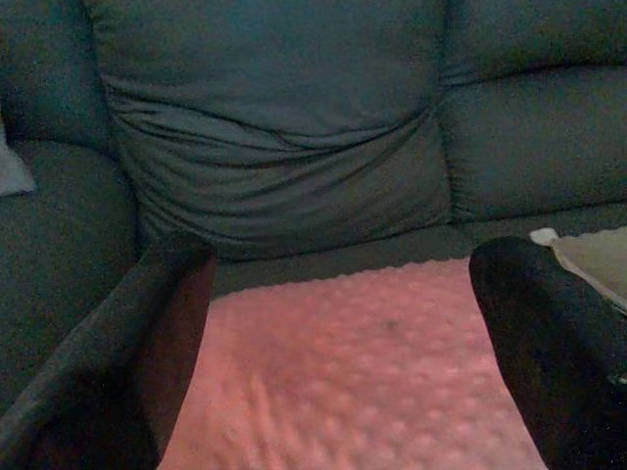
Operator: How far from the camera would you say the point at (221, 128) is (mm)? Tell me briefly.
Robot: Seen from the camera, the point at (221, 128) lies at a depth of 515 millimetres.
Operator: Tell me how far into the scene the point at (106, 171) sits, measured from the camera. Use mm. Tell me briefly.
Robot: The distance from the camera to the point at (106, 171) is 524 millimetres.
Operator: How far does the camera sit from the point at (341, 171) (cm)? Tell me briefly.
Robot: The z-distance from the camera to the point at (341, 171) is 57.8 centimetres.
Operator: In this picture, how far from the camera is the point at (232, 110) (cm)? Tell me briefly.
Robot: The point at (232, 110) is at a depth of 51.1 centimetres.
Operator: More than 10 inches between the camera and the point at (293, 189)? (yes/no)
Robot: yes
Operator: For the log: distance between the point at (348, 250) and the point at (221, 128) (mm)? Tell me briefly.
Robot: Going straight from the point at (348, 250) to the point at (221, 128) covers 248 millimetres.
